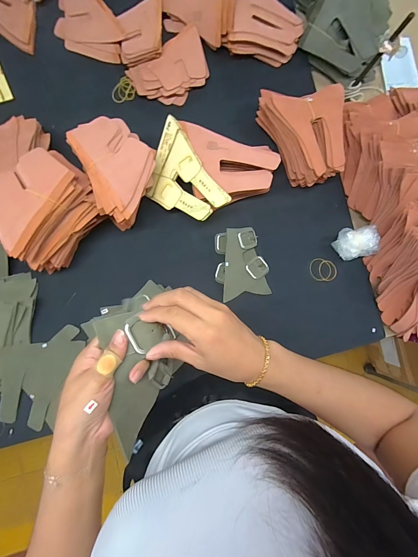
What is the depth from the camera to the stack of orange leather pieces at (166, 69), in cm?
62.9
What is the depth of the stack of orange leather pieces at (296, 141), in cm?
62.8
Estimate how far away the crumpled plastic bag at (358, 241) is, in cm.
63.2
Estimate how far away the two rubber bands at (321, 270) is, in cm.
65.6
